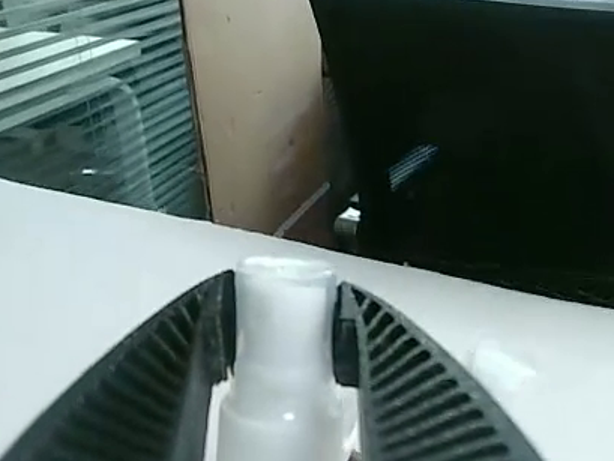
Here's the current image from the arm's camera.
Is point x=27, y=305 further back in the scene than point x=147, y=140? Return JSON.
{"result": false}

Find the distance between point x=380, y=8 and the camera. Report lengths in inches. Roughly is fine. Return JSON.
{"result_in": 18}

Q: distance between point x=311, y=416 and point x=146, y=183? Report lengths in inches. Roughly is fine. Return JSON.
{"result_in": 41}

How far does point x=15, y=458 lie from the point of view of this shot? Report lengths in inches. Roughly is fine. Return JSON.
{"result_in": 3}

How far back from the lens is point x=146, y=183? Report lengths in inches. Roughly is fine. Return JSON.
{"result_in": 45}

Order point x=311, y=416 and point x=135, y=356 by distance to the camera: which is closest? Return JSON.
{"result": "point x=135, y=356"}

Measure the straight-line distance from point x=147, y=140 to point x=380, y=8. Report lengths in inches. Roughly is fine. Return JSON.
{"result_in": 29}

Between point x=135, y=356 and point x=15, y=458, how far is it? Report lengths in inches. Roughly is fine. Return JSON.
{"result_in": 1}

